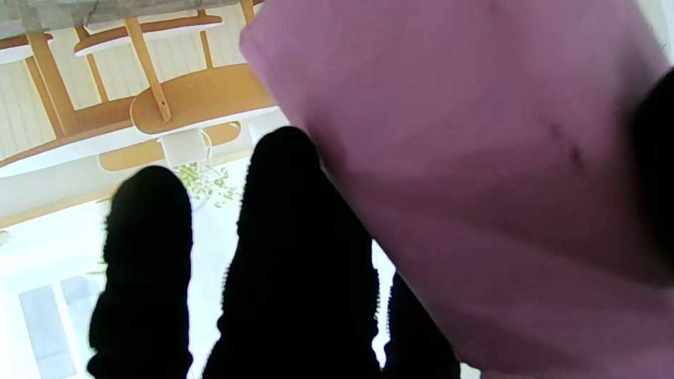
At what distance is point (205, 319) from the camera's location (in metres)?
0.40

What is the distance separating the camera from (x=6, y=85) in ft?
1.29

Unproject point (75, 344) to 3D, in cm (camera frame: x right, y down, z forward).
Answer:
(-26.0, 15.3, 37.5)

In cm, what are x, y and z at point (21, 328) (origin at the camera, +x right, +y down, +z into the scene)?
(-31.0, 13.7, 37.1)

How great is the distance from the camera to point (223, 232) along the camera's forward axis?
1.351 ft

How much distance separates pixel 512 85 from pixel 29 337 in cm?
48.0

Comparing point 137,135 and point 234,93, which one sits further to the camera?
point 234,93

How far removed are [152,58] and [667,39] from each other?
0.74m

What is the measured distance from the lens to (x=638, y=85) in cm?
6.0

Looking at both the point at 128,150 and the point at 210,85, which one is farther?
the point at 210,85

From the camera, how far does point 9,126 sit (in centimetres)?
38.8

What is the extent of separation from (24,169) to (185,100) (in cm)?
17.3

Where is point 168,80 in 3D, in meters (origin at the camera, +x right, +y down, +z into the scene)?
(-0.183, -0.118, 0.422)

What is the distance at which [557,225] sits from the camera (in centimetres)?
6.7

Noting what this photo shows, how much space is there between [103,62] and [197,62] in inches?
3.75

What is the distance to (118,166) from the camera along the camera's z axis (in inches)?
15.70

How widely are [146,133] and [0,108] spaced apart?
0.477 ft

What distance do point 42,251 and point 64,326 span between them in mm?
78

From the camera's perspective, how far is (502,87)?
0.205 feet

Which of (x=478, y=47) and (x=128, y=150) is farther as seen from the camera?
(x=128, y=150)

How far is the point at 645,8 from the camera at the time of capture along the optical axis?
0.60 metres
